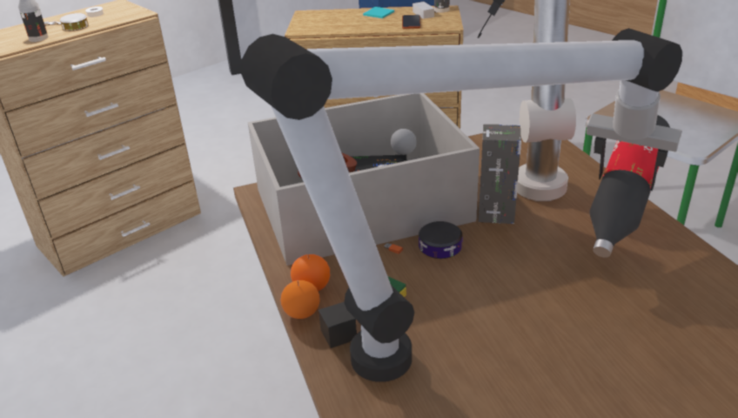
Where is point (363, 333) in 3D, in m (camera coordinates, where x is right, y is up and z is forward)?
(-0.009, -0.190, 1.048)

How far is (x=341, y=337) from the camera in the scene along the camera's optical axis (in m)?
1.12

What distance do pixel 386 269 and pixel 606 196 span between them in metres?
0.42

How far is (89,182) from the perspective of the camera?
2453mm

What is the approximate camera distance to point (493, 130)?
133.4 centimetres

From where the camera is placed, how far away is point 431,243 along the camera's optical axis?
1.30 m

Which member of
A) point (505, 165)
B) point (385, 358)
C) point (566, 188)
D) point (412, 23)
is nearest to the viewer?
point (385, 358)

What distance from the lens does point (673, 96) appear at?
2.53 m

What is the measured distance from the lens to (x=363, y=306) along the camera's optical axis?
998 millimetres

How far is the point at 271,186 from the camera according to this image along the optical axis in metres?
1.29

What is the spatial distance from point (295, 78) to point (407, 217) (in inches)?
25.78

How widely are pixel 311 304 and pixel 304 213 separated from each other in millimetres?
189

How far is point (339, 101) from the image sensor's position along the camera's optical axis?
2.60m

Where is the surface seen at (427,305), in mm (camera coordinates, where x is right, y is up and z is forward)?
(103, -169, 1202)

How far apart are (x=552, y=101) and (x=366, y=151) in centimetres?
43.8

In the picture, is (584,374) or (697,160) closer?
(584,374)

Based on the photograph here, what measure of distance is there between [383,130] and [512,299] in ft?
1.79

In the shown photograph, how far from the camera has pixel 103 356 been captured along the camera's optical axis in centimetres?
218.2

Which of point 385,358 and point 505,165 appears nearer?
point 385,358

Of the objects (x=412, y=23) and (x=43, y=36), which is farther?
(x=412, y=23)

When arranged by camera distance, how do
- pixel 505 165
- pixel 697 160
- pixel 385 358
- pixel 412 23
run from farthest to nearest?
pixel 412 23 → pixel 697 160 → pixel 505 165 → pixel 385 358

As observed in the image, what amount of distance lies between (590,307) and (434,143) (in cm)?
52.5

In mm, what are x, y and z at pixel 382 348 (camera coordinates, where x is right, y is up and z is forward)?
(21, -213, 1044)
